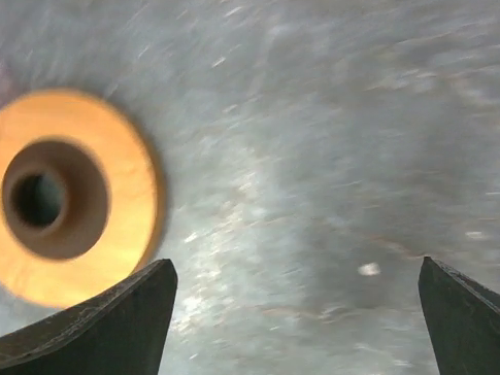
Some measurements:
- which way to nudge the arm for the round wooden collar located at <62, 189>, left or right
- Left
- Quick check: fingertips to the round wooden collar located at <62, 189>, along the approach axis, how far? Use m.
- 0.081 metres
